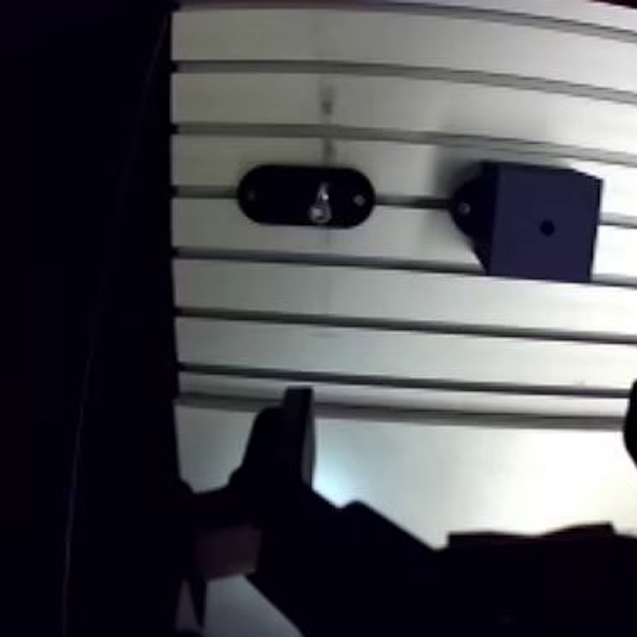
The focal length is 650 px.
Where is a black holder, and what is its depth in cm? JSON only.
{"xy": [527, 207], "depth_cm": 42.1}
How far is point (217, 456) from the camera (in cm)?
56.6
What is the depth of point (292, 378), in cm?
54.3
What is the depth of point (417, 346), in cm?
52.9
